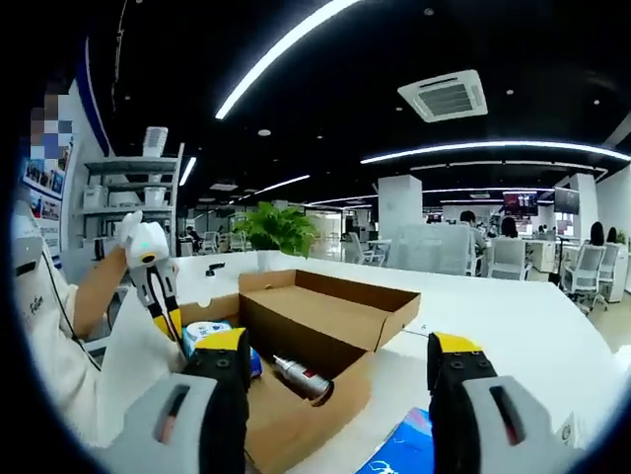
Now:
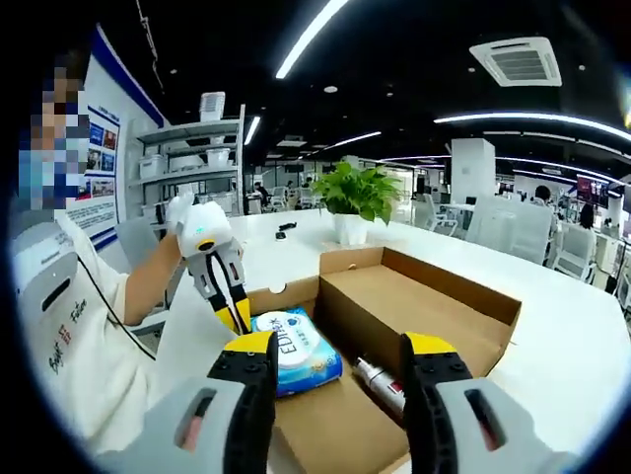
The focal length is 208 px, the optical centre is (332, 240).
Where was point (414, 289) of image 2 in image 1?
[321, 299]
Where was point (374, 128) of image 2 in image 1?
[303, 172]
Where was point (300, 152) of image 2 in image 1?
[231, 196]
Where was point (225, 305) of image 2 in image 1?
[161, 314]
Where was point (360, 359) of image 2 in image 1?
[275, 357]
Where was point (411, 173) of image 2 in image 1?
[340, 215]
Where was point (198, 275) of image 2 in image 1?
[140, 285]
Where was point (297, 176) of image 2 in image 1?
[228, 221]
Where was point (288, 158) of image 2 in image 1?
[220, 202]
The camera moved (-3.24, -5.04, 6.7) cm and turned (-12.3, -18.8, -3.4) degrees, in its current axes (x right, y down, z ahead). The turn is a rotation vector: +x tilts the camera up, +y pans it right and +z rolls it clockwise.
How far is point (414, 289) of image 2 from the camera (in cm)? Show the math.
In image 1: (321, 299)
Lens distortion: too large to triangulate
Estimated depth ≈ 31.4 cm
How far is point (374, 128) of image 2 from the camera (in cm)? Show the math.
In image 1: (303, 172)
Lens distortion: too large to triangulate
Estimated depth ≈ 438.1 cm
